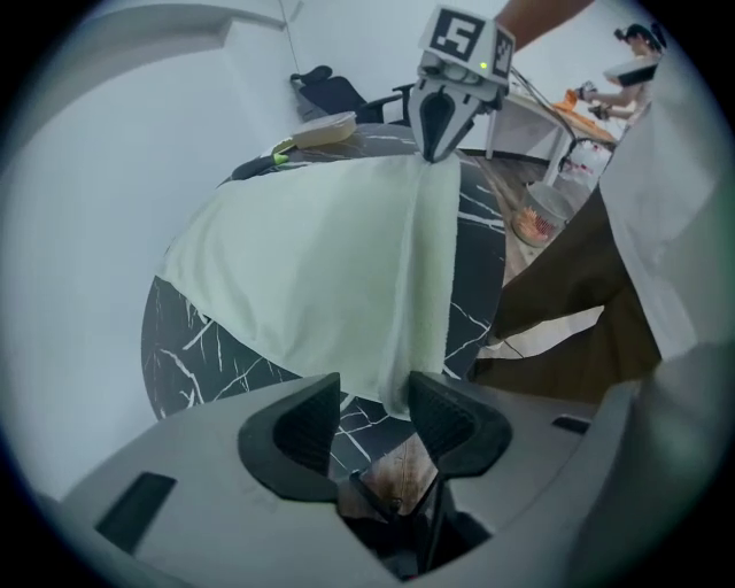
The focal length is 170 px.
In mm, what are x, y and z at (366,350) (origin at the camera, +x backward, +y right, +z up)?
(-125, -3, -44)

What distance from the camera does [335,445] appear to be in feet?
0.335

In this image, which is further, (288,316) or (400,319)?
(288,316)

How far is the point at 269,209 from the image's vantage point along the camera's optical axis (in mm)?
231

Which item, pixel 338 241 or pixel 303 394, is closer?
pixel 303 394

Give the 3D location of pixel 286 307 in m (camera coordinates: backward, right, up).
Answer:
(-0.154, -0.079, -0.014)

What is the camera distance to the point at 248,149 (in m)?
0.591

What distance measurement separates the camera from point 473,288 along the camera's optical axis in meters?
0.136

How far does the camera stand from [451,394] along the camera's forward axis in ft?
0.206

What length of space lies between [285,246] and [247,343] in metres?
0.115

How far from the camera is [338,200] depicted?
0.670ft

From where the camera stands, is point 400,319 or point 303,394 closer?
point 303,394

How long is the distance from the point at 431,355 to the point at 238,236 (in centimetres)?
29.7

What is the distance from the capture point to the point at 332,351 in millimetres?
129

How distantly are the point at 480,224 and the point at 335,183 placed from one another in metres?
0.199

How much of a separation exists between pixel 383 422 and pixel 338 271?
12.9 cm

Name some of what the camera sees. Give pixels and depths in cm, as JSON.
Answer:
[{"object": "towel", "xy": [309, 265], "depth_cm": 16.8}]

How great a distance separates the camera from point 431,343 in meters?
0.108
